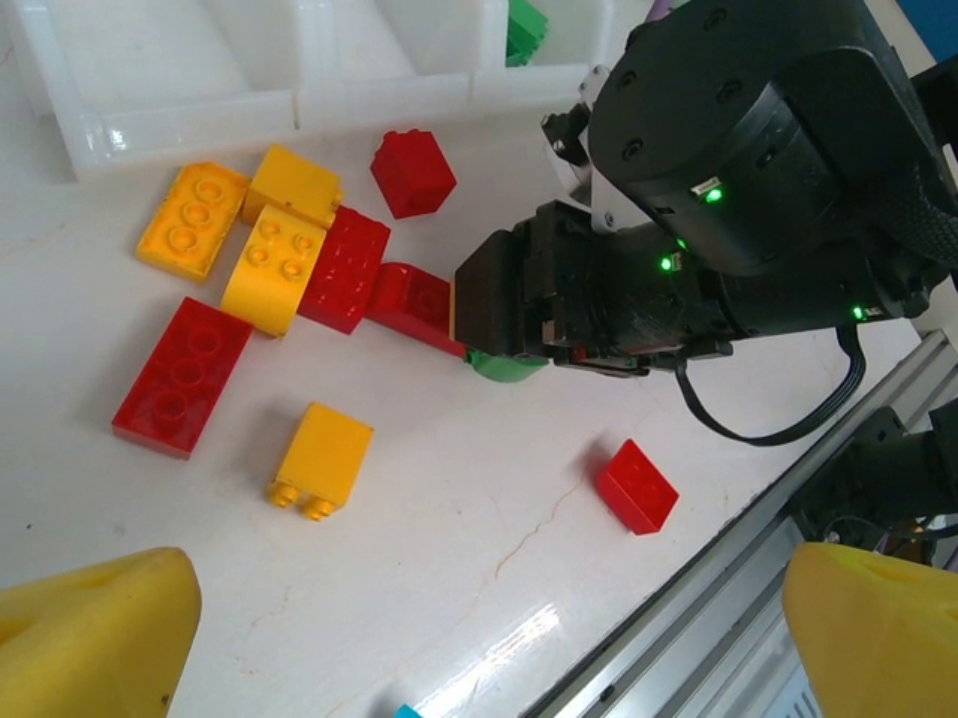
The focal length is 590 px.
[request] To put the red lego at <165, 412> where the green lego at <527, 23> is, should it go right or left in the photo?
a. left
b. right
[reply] b.
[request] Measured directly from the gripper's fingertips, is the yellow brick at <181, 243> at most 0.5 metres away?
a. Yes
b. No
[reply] a.
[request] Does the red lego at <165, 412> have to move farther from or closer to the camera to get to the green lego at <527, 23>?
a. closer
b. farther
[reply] b.
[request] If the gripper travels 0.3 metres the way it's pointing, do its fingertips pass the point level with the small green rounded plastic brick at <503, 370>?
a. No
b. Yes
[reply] b.
